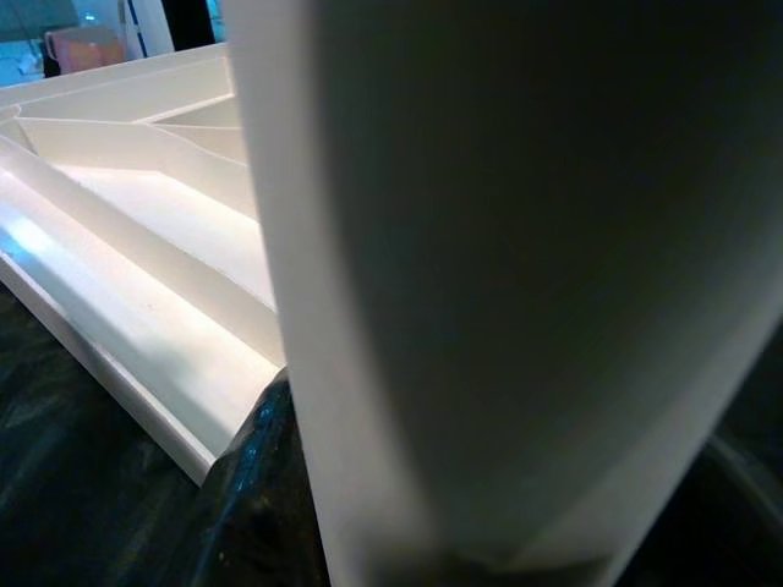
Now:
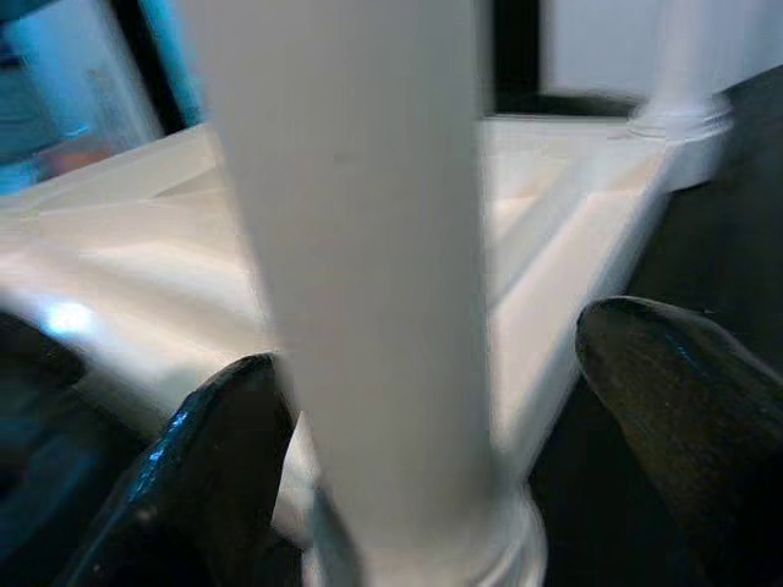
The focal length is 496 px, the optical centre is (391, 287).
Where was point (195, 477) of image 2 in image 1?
on the gripper
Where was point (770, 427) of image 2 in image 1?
on the gripper
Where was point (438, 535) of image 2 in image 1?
out of view
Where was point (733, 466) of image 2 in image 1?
on the gripper
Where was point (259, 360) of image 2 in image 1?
on the gripper
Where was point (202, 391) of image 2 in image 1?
on the gripper
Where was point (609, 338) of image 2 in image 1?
on the gripper
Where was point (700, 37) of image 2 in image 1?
out of view
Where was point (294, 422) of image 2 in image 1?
on the gripper
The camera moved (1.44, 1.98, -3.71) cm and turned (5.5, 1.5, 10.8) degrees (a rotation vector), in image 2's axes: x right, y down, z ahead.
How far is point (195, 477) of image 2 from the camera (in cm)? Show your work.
In image 1: it moves with the camera, so can't triangulate
Depth by eye ≈ 6.4 cm
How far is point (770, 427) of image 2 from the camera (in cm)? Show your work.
In image 1: it moves with the camera, so can't triangulate
Depth by eye ≈ 5.9 cm
